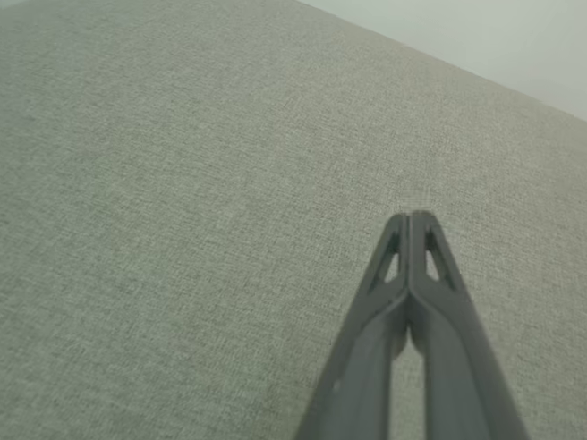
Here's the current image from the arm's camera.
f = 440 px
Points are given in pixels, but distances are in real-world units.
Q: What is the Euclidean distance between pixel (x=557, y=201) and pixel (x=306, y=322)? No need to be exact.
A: Approximately 7 inches
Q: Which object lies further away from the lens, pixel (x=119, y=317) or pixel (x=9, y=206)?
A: Pixel (x=9, y=206)
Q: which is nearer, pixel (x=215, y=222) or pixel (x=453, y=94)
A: Pixel (x=215, y=222)
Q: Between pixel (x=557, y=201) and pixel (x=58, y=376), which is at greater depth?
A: Pixel (x=557, y=201)
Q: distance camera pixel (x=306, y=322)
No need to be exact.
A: Approximately 7 inches
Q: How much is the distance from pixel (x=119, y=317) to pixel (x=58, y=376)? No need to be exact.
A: Approximately 1 inch
